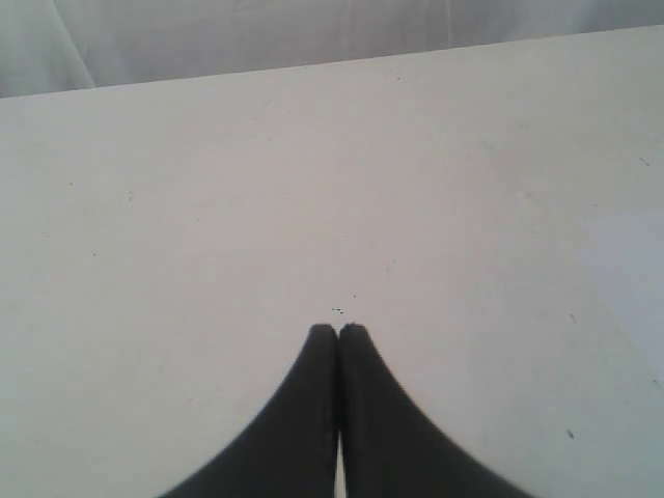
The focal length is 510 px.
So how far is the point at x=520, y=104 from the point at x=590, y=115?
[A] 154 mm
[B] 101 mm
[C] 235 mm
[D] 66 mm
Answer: D
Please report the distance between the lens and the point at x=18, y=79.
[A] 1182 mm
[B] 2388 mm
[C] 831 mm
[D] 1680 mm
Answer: C
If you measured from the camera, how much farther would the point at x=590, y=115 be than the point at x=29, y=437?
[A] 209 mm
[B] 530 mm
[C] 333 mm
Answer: A
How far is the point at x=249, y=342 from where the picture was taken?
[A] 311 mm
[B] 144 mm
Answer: A
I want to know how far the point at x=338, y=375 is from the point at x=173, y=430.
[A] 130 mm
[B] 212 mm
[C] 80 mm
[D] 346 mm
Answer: B
